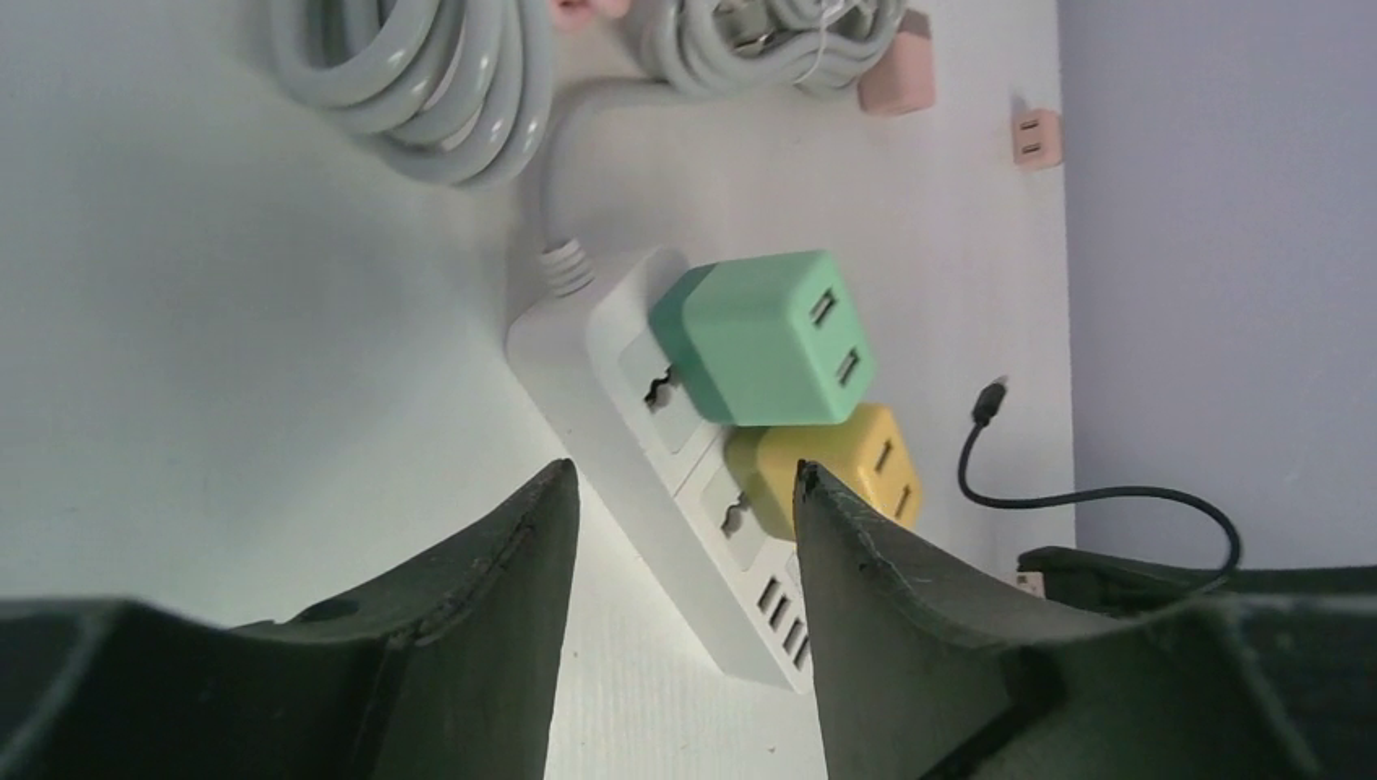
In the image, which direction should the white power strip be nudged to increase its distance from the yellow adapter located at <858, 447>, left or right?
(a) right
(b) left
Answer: (b)
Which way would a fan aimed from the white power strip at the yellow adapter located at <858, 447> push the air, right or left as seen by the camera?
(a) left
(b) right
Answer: (b)
